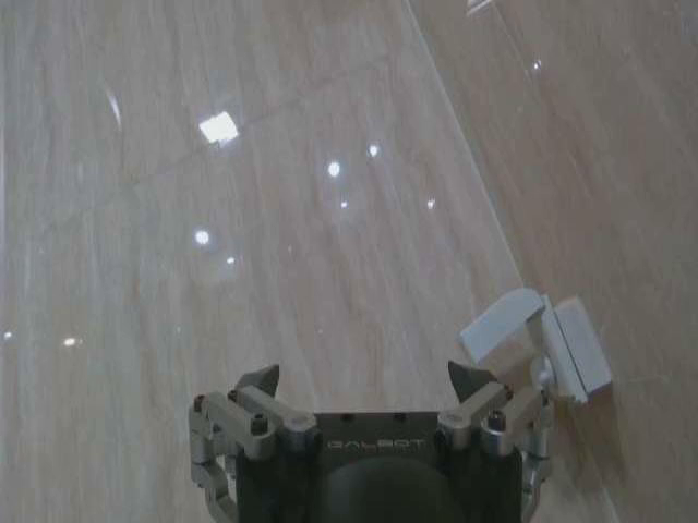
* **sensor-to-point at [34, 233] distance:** 801 mm
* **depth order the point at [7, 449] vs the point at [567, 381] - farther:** the point at [7, 449]
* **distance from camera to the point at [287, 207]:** 693 mm
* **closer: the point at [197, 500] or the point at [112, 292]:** the point at [197, 500]
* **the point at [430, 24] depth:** 742 mm
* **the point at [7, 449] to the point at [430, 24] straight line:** 1035 mm
